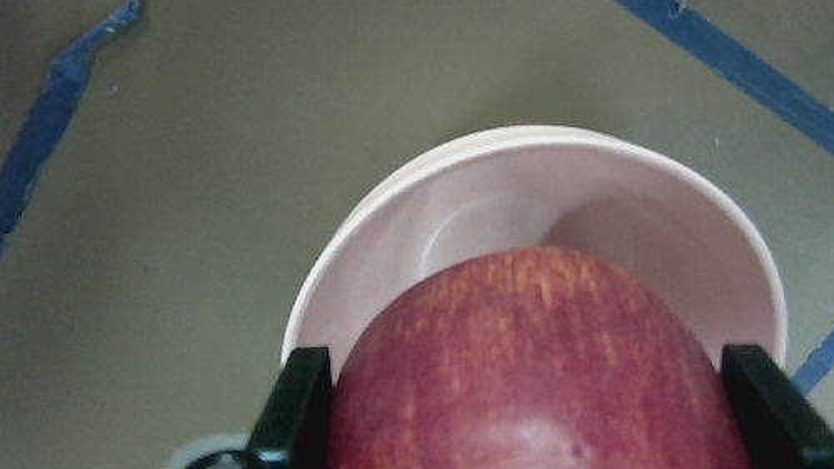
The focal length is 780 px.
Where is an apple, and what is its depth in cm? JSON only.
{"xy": [532, 438], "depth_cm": 11.8}
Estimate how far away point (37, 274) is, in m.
0.23
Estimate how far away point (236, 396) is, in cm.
24.7
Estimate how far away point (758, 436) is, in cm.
12.9
